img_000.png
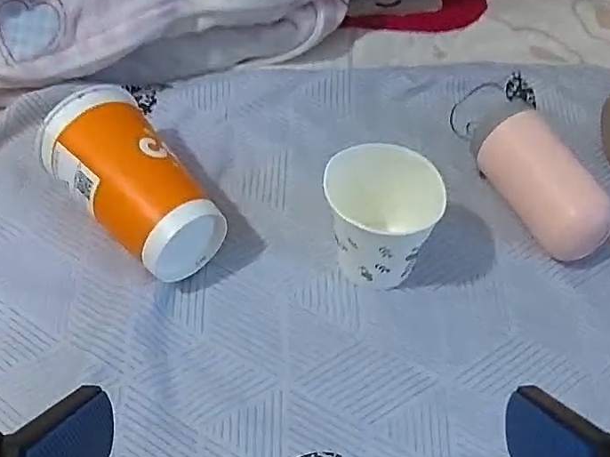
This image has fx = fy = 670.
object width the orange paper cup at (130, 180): 6.8 cm
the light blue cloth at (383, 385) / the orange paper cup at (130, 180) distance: 20.7 cm
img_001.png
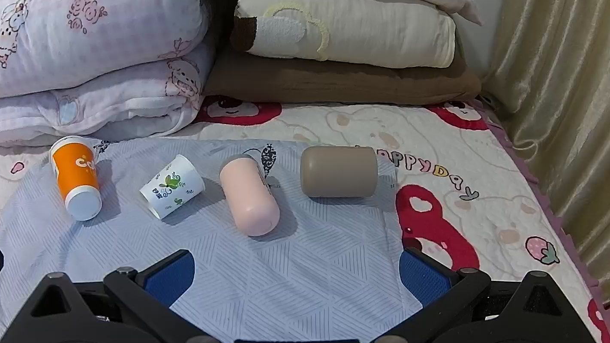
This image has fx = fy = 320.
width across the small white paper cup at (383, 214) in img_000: 7.1 cm
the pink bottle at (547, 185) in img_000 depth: 43.2 cm
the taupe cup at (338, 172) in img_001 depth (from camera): 44.6 cm
